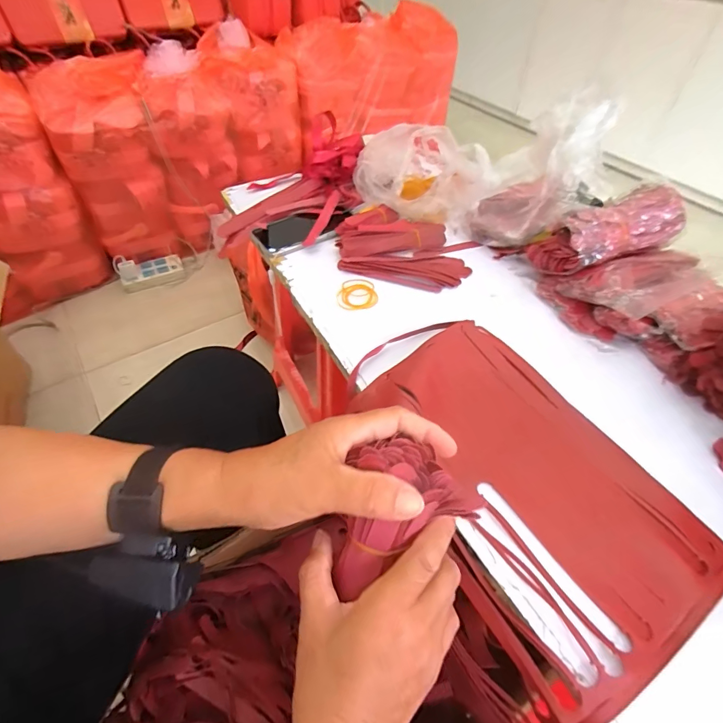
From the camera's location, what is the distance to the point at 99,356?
1153mm

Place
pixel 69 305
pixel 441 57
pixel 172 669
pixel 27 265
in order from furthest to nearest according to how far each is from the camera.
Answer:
pixel 441 57 → pixel 69 305 → pixel 27 265 → pixel 172 669

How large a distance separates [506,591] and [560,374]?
0.822 feet

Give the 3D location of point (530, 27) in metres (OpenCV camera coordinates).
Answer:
(0.676, -1.333, 1.658)

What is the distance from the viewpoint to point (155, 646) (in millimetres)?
475

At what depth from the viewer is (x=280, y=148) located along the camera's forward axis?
1.35 meters

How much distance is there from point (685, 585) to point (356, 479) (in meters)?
0.29

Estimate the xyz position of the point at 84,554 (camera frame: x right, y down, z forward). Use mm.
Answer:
(-202, 141, 304)

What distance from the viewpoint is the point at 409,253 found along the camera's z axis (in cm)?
62.6

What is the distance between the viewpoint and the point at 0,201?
3.244ft

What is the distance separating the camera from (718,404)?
0.43m

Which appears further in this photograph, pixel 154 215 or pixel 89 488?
pixel 154 215

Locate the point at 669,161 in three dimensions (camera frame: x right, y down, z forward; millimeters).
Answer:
(1199, -778, 1620)

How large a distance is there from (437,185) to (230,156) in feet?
3.00

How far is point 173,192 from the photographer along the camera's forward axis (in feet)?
4.13

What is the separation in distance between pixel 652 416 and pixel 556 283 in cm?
19.7

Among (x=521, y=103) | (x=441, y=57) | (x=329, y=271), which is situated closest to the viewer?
(x=329, y=271)

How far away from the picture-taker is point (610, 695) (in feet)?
0.93

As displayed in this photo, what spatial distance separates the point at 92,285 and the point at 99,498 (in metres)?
1.21

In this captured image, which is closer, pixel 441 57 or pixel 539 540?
pixel 539 540

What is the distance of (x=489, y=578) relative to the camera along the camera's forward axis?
0.34 meters

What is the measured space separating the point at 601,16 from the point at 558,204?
1574 millimetres

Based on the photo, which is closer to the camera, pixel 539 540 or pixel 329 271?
pixel 539 540
